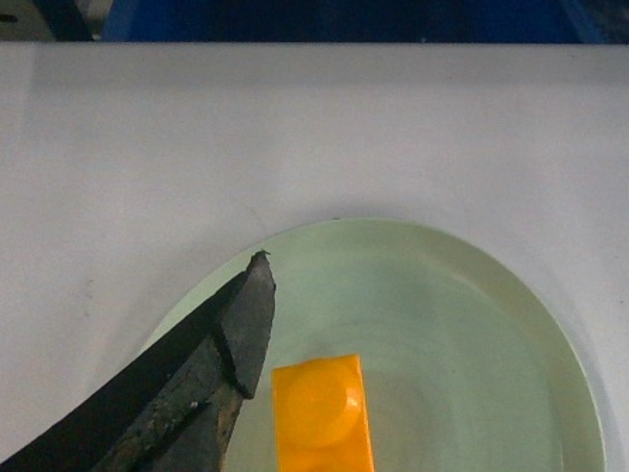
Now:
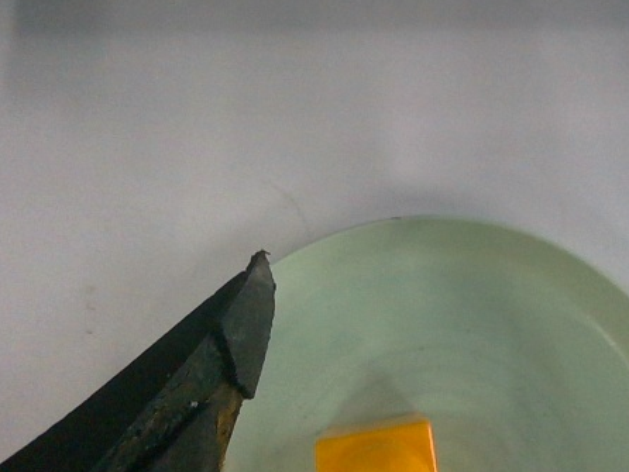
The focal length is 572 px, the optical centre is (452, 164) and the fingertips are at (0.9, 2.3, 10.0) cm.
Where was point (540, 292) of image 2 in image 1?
[452, 278]
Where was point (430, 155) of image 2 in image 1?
[365, 177]
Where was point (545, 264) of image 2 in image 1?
[454, 255]
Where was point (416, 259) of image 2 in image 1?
[353, 254]
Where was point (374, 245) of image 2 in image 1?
[319, 243]
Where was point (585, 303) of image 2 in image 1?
[486, 286]
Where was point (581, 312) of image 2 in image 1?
[484, 293]
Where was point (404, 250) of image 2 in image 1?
[342, 246]
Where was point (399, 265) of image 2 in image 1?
[339, 258]
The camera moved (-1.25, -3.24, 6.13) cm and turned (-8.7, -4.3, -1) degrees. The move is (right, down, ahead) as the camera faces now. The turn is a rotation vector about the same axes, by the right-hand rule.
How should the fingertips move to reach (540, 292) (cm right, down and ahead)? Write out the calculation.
Same point in image 1: (452, 278)
Lens distortion: small
With the camera's turn undone = (452, 278) rotated by (8.7, 4.3, 1) degrees = (493, 190)
Shift in y = 190 - 292 = -102 px
Pixels from centre = 190 - 164 = 26 px
Depth = (focal length · move down - pixels from centre · move ahead) / shift = (572 · (-3.24) - 26 · 6.13) / (-102) = (-1853.28 - 159.38) / (-102) = -2012.66 / (-102) = 19.7 cm
Right of the camera = (x - centre x) · depth / focal length = (540 - 452) · 19.7 / 572 = 3.0 cm
Down from the camera = (y - centre y) · depth / focal length = (292 - 164) · 19.7 / 572 = 4.4 cm
Offset = (right, down, depth) - fingertips = (3.0, 4.4, 19.7) - (0.9, 2.3, 10.0) = (2.1, 2.1, 9.7) cm
Is that point where the fingertips would close? no
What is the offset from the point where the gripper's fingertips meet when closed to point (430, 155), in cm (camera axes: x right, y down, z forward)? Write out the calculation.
Same point in image 1: (365, 177)
Lens distortion: small
With the camera's turn undone = (365, 177) rotated by (8.7, 4.3, 1) degrees = (409, 89)
Shift in y = 89 - 155 = -66 px
Pixels from centre = 89 - 164 = -75 px
Depth = (focal length · move down - pixels from centre · move ahead) / shift = (572 · (-3.24) - (-75) · 6.13) / (-66) = (-1853.28 - (-459.75)) / (-66) = -1393.53 / (-66) = 21.1 cm
Right of the camera = (x - centre x) · depth / focal length = (430 - 452) · 21.1 / 572 = -0.8 cm
Down from the camera = (y - centre y) · depth / focal length = (155 - 164) · 21.1 / 572 = -0.3 cm
Offset = (right, down, depth) - fingertips = (-0.8, -0.3, 21.1) - (0.9, 2.3, 10.0) = (-1.7, -2.6, 11.1) cm
Is that point where the fingertips would close? no
